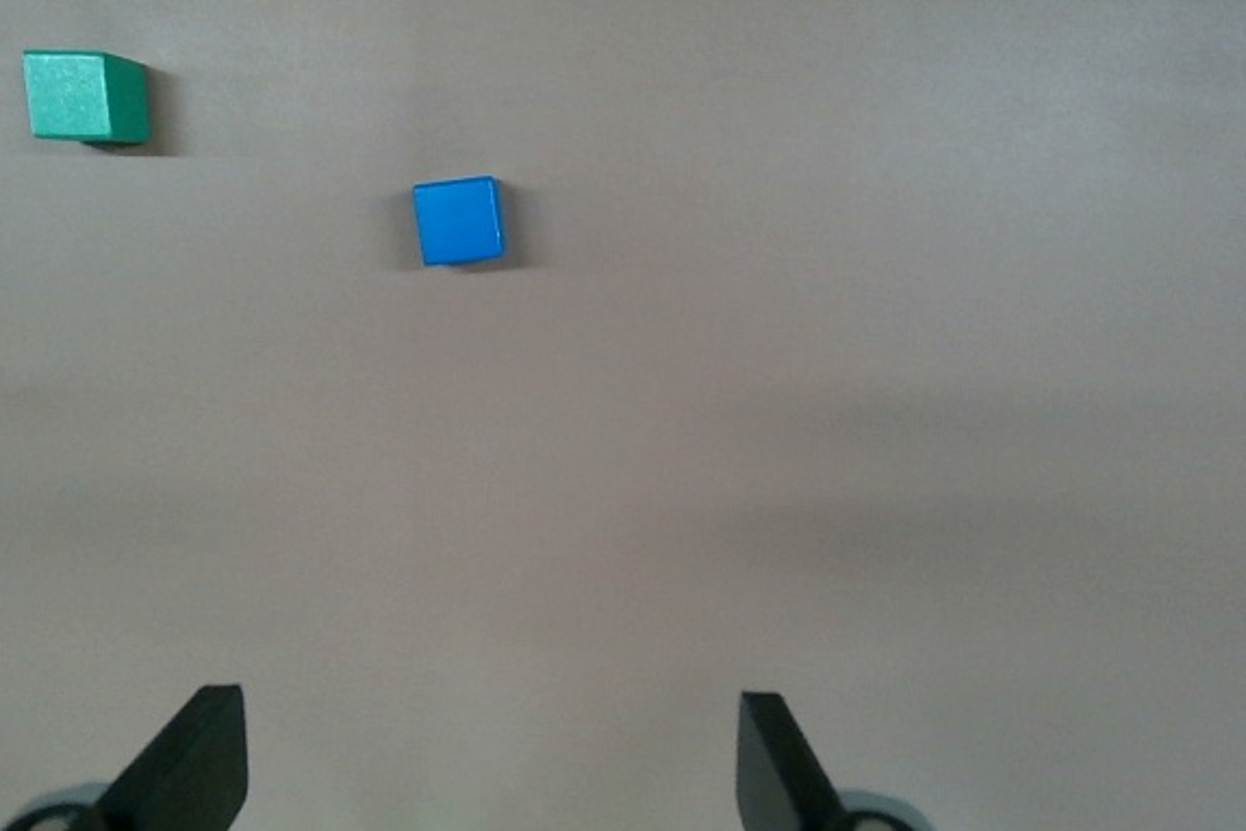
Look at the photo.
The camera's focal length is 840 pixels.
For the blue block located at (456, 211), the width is 5.2 cm.
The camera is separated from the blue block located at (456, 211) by 51.9 cm.
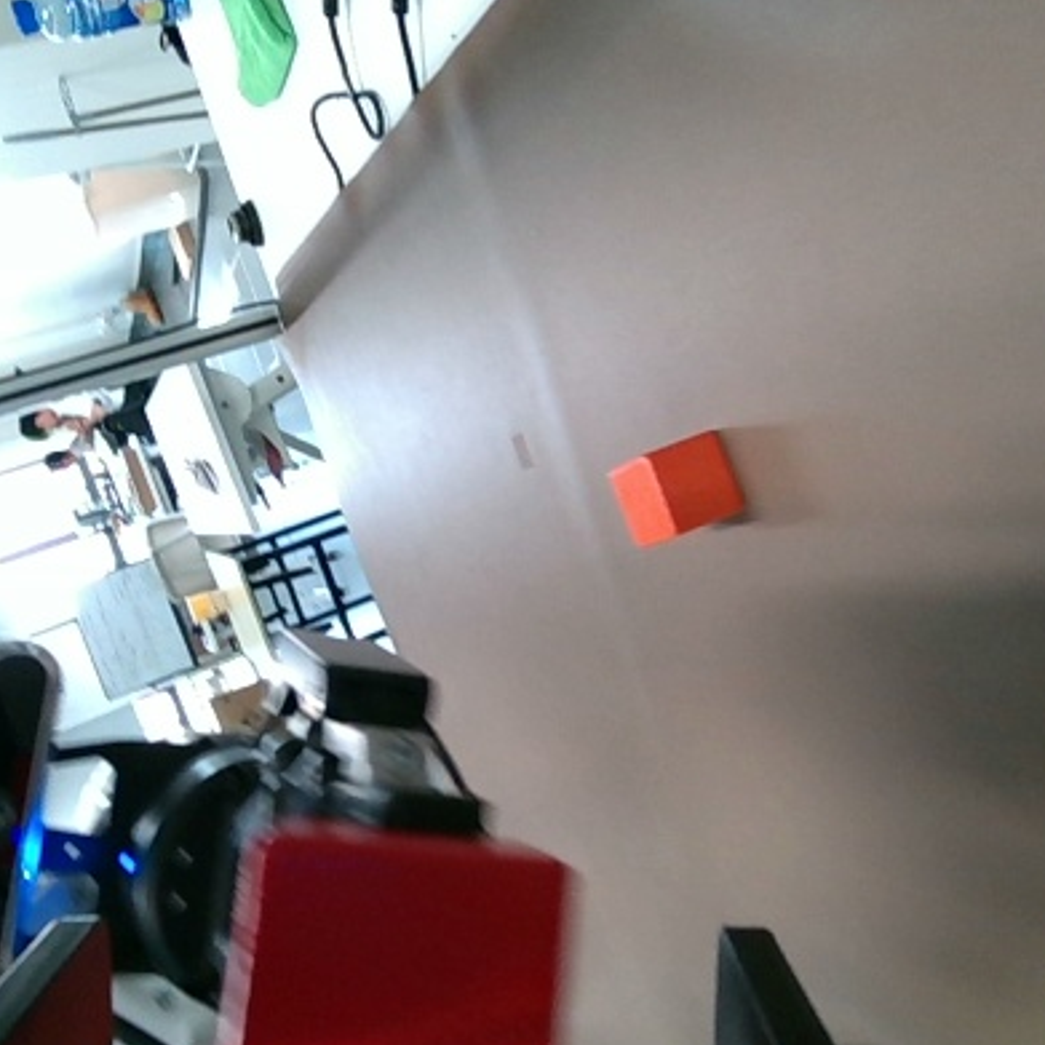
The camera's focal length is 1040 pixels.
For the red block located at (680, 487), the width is 4.6 cm.
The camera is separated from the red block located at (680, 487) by 57.4 cm.
